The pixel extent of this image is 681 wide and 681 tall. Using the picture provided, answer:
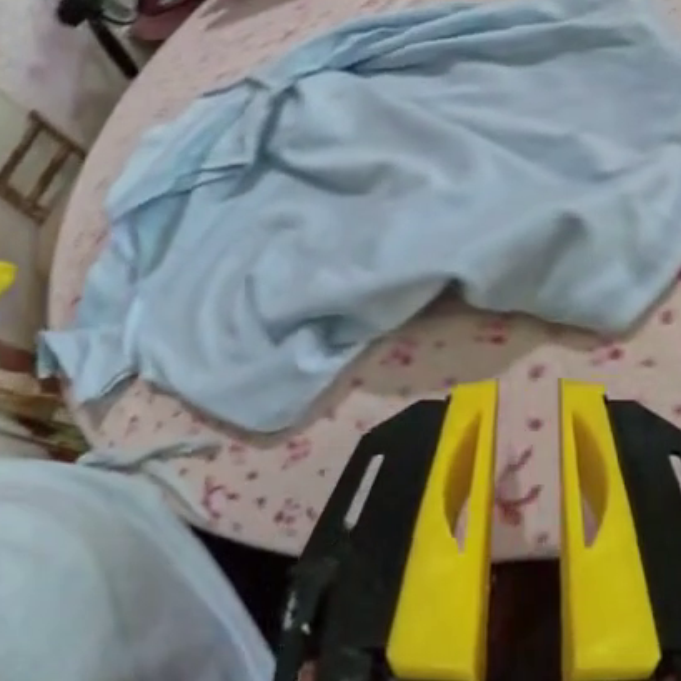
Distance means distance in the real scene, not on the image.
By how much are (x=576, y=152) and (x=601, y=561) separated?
0.251 metres

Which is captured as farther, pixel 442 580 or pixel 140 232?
pixel 140 232

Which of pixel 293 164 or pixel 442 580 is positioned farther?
pixel 293 164

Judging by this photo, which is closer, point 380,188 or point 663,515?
point 663,515

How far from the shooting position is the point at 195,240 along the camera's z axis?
427mm

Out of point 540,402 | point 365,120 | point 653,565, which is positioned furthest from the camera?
point 365,120

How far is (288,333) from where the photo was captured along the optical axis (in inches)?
12.21

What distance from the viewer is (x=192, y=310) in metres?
0.385

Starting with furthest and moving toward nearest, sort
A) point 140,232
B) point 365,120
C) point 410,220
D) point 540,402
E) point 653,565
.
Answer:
point 140,232 > point 365,120 > point 410,220 > point 540,402 > point 653,565

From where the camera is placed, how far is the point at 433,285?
257 mm

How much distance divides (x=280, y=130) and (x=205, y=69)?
385mm

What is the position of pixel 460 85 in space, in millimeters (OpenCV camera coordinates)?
(76, -194, 321)

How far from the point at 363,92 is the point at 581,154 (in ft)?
0.657

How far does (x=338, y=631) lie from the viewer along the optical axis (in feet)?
0.208

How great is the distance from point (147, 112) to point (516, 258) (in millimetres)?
724

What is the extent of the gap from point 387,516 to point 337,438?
0.590 feet

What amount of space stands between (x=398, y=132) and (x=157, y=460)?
0.298 m

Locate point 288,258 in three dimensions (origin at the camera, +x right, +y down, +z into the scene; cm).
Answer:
(-3.8, -5.7, 33.8)

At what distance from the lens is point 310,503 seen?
25.4 cm

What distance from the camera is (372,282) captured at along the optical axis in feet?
0.935

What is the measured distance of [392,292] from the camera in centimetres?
27.3

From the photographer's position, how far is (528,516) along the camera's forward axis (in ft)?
0.605

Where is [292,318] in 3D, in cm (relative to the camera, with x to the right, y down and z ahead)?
(-3.2, -1.4, 31.3)
